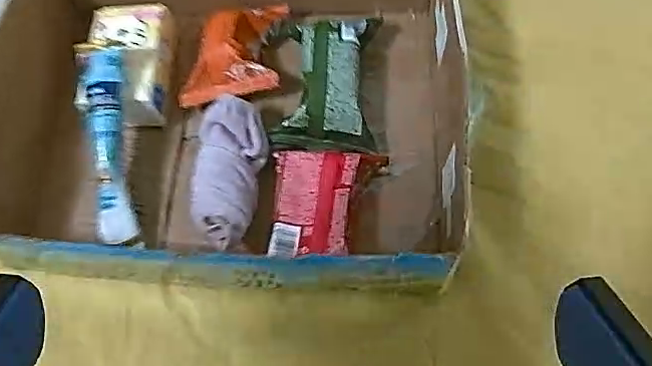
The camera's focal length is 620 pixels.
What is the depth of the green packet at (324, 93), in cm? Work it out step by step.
Real size ≈ 9.8 cm
Edges: (323, 149), (326, 20)
Size in pixels = √((326 - 323)² + (149 - 20)²) = 129 px
Distance from the camera = focal length × real size / size in pixels = 620 × 9.8 / 129 = 47.1 cm
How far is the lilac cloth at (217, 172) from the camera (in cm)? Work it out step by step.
Real size ≈ 4.6 cm
Edges: (194, 168), (257, 179)
Size in pixels = √((257 - 194)² + (179 - 168)²) = 64 px
Distance from the camera = focal length × real size / size in pixels = 620 × 4.6 / 64 = 44.6 cm
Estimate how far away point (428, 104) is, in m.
0.483
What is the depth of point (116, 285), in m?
0.440
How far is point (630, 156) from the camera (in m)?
0.427
